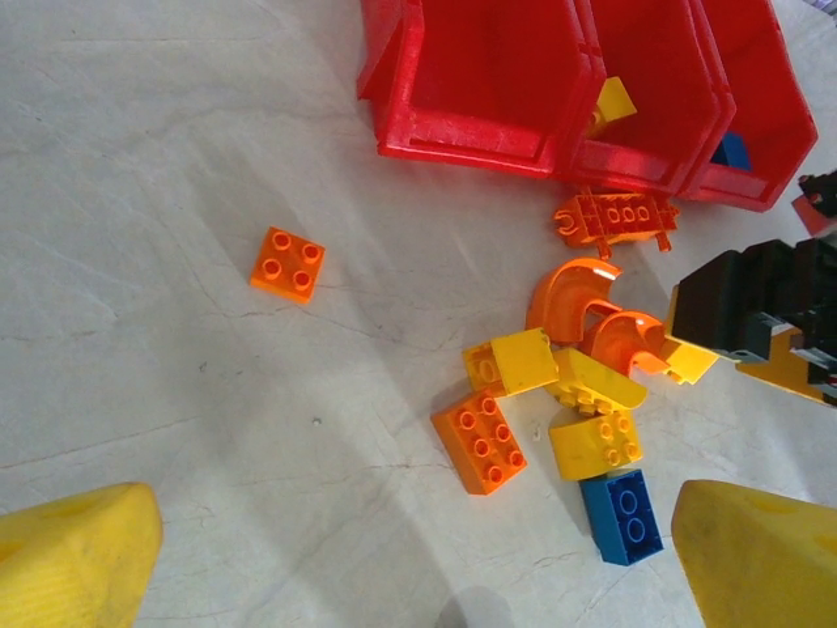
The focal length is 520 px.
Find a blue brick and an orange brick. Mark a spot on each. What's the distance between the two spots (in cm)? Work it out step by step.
Blue brick: pixel (617, 503), depth ≈ 29.7 cm
Orange brick: pixel (289, 262), depth ≈ 26.3 cm
Difference in the image plane ≈ 22.8 cm
Depth difference = 29.7 - 26.3 = 3.4 cm
Distance = √(difference in the image plane² + depth difference²) = √(22.8² + 3.4²) = 23.1 cm
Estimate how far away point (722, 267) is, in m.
0.281
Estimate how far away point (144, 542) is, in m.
0.089
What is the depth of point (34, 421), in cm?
20.9
